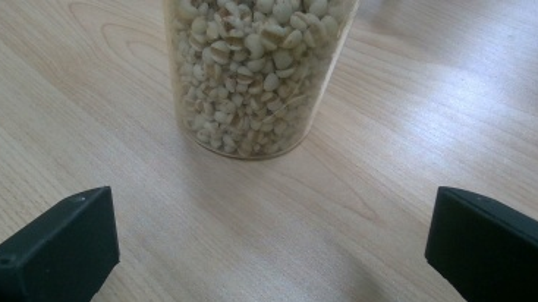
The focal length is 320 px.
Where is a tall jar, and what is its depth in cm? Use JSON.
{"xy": [257, 47], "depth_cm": 10.1}
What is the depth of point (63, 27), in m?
0.190
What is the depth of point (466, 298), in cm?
8.1
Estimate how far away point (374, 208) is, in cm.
13.9
